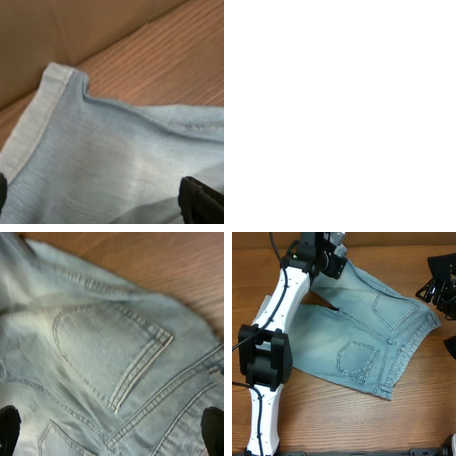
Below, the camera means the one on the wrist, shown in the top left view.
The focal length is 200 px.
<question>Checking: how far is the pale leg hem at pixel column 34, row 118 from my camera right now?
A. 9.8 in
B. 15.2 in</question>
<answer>A</answer>
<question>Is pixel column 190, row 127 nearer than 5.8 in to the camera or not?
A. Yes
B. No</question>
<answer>B</answer>
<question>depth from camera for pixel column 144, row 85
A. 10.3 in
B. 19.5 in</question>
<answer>A</answer>
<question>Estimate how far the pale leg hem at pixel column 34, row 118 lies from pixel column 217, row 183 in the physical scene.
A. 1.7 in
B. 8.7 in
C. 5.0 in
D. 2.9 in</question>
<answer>B</answer>
